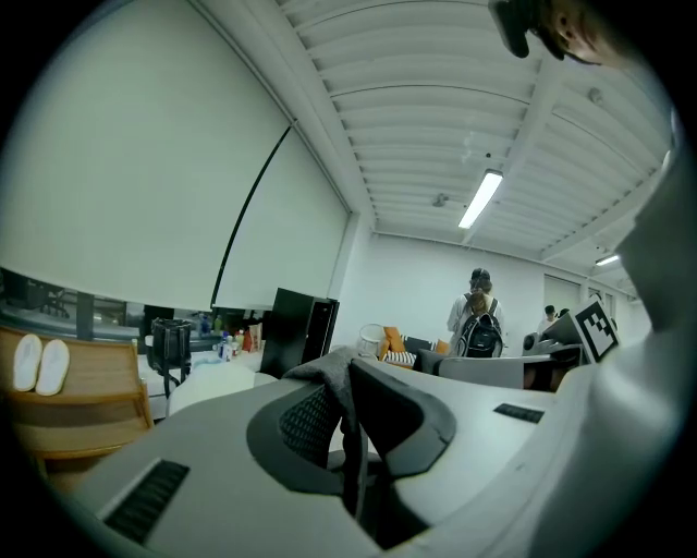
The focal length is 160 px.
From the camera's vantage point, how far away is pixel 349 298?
9.700ft

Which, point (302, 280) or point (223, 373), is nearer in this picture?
point (223, 373)

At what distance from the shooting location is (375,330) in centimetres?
311.7

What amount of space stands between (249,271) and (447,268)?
10.868 ft

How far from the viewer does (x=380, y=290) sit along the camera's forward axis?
3.304m

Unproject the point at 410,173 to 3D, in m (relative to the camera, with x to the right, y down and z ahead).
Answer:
(0.822, -1.421, 1.902)

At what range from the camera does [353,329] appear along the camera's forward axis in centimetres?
330.5

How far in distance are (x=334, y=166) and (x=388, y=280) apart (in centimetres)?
229.7

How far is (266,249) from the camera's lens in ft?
4.425

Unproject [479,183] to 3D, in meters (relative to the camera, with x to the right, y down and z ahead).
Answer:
(1.352, -0.995, 1.285)

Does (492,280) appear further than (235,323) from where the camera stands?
Yes

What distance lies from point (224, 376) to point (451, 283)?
3570mm

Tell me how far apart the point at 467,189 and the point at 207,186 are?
276.9cm

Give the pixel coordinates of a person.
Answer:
[477, 327]

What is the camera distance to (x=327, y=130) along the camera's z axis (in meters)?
1.321

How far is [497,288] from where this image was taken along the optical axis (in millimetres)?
2639

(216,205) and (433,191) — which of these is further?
(433,191)

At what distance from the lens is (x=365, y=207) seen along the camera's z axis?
107.34 inches
